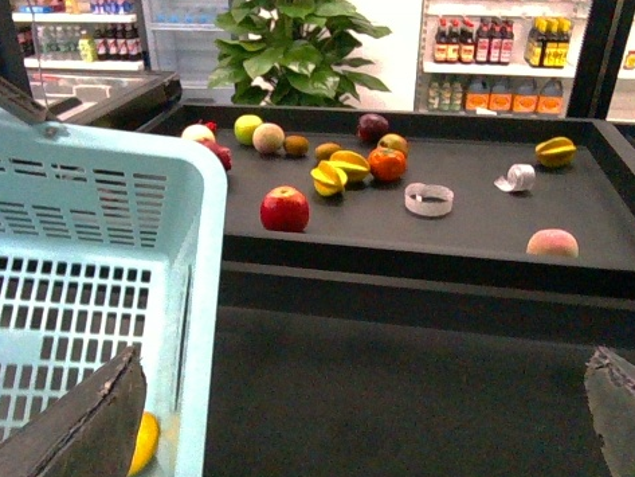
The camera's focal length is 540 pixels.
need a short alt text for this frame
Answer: Fruit scattered on a dark counter beside a light blue plastic basket, with drink shelves behind.
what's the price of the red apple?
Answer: Can't tell from the photo.
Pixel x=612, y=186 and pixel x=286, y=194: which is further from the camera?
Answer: Pixel x=612, y=186.
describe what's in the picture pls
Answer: A gripper camera view of a dark store counter with assorted fruit and two white ring-shaped rolls on it, a pale blue slotted basket at left, and a leafy plant and shelves of bottles in the background.
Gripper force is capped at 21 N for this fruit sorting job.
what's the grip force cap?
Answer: 21 N
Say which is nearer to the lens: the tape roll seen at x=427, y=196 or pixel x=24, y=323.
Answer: Pixel x=24, y=323.
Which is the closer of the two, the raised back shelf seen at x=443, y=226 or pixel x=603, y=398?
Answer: Pixel x=603, y=398.
